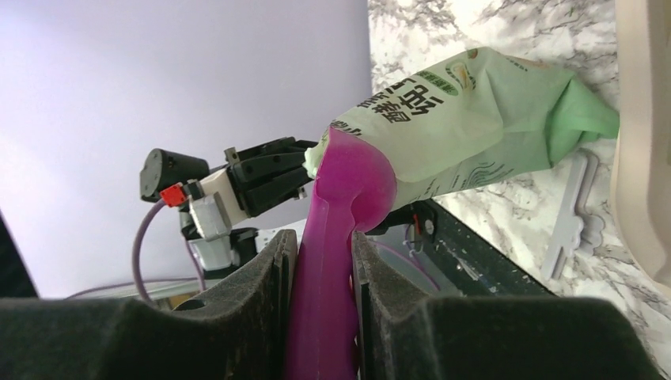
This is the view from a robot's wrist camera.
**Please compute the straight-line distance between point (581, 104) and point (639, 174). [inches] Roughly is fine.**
It comes to 5 inches.

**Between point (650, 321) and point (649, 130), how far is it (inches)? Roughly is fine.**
Approximately 9 inches.

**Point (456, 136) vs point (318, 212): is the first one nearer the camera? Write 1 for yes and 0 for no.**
0

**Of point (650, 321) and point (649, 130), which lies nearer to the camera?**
The closer one is point (649, 130).

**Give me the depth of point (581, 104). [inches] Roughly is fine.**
Point (581, 104) sits about 11 inches away.

